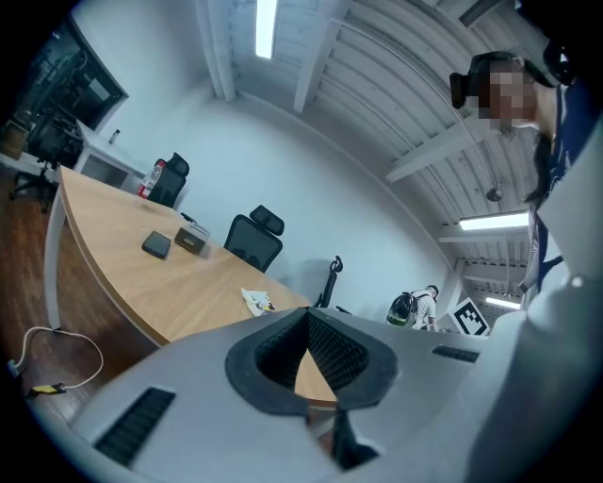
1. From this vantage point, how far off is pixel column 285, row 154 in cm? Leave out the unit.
177
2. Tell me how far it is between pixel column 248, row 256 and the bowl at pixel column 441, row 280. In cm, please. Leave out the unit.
No bowl in this image.
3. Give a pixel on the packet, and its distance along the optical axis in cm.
column 257, row 302, 43 cm
